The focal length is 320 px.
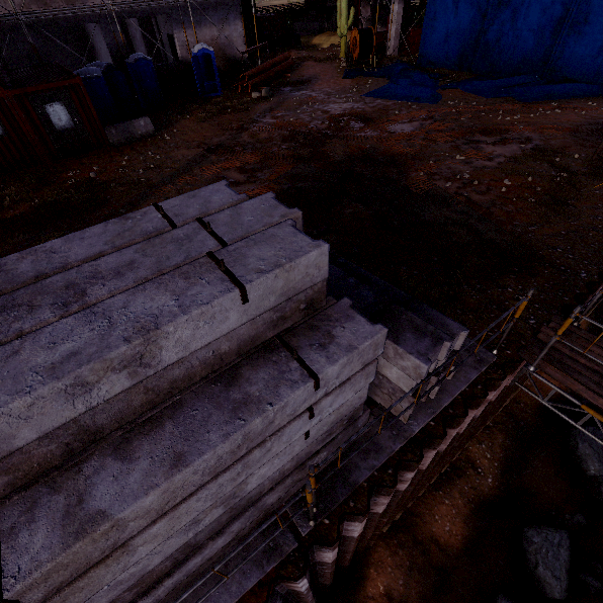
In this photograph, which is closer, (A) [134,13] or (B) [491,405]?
(B) [491,405]

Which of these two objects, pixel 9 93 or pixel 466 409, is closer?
pixel 466 409

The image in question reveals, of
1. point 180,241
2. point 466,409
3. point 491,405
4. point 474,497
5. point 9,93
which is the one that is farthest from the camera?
point 9,93

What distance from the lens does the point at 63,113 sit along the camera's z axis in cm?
1198

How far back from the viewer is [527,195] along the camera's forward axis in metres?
8.95

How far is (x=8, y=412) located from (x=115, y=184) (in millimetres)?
11344

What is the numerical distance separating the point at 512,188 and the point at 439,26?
55.0ft

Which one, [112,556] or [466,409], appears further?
[466,409]

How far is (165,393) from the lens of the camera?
8.56ft

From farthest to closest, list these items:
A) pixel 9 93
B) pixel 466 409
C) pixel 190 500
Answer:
1. pixel 9 93
2. pixel 466 409
3. pixel 190 500

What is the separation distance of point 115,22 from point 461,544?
1078 inches

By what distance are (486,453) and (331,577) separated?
635 centimetres

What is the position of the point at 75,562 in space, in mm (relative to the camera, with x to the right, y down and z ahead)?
(-1457, 1673, 2072)

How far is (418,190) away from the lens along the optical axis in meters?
9.52

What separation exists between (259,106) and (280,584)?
18971 millimetres

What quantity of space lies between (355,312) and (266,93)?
1943 cm

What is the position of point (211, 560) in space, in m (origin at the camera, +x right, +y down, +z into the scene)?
(-1.00, 2.87, 3.62)

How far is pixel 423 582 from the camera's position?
8.59 m

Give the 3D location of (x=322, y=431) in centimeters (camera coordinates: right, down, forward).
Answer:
(22, 138, 348)

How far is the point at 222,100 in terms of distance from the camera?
17749 millimetres

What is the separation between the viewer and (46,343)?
7.12ft

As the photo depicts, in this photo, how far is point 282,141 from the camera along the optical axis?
13355 mm

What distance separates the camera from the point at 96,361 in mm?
2042
